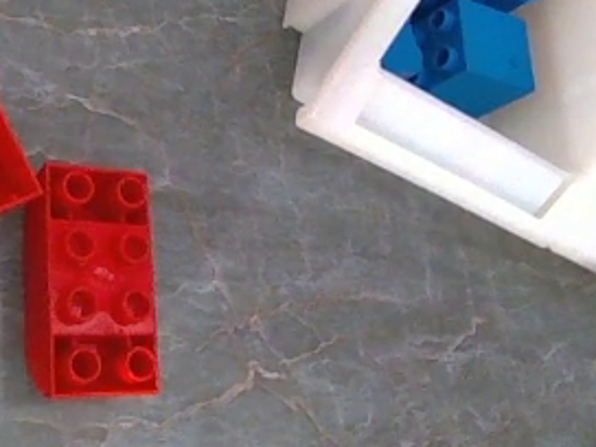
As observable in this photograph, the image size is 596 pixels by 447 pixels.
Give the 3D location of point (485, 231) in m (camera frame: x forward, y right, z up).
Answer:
(0.359, 0.075, -0.003)

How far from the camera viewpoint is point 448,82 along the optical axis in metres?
0.331

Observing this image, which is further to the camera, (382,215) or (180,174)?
(382,215)

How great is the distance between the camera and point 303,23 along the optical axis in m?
0.313

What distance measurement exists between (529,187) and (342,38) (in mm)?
92

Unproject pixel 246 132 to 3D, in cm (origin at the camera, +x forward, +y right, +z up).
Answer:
(29.8, -1.8, 3.2)

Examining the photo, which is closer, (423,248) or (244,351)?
(244,351)

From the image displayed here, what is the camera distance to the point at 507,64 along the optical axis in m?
0.338

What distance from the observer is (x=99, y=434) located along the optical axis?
240 millimetres

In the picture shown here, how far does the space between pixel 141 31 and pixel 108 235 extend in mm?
82

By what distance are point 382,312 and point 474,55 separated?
0.334 ft

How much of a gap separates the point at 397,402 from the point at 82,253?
133 mm

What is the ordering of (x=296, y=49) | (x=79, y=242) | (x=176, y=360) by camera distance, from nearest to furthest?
(x=79, y=242) → (x=176, y=360) → (x=296, y=49)

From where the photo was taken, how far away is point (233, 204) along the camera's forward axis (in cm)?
28.7

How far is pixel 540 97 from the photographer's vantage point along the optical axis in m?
0.357

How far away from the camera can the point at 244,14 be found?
1.021 feet

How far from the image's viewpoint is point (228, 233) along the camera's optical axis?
11.15 inches

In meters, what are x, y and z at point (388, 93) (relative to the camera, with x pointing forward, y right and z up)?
(0.282, 0.029, 0.042)

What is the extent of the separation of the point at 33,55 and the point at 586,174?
20.0 centimetres

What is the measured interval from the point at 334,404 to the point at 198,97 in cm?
11.3

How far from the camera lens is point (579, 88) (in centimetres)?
34.2

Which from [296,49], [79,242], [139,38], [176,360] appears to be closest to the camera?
[79,242]

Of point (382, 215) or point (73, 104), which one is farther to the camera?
point (382, 215)
